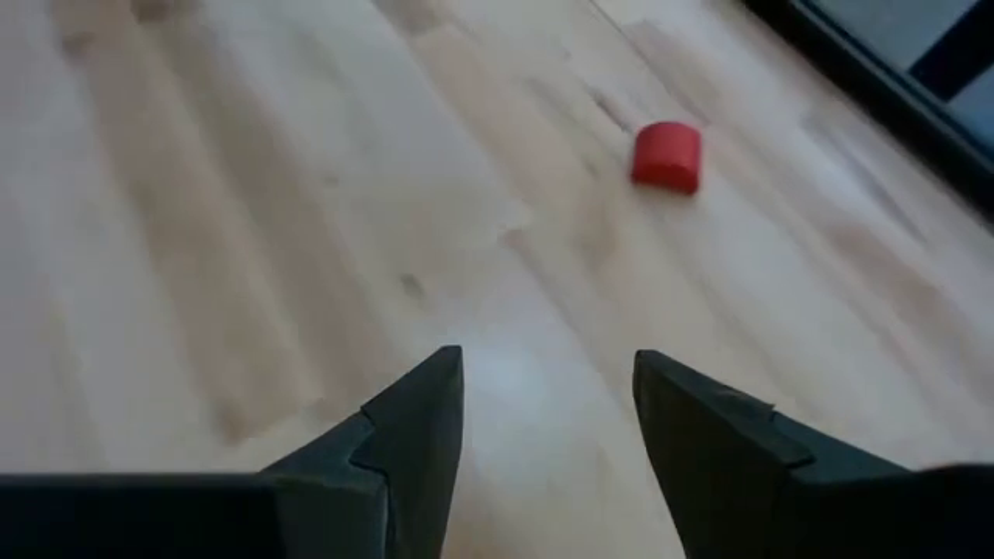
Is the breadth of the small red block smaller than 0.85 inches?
No
